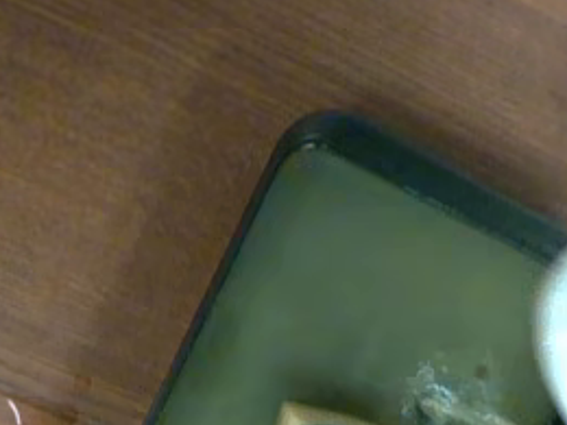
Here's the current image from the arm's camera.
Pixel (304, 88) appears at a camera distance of 335 mm.
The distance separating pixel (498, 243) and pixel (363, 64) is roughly 105 mm.
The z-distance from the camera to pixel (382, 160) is 320 mm.
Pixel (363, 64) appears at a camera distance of 341 mm.
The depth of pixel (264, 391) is 317 mm.
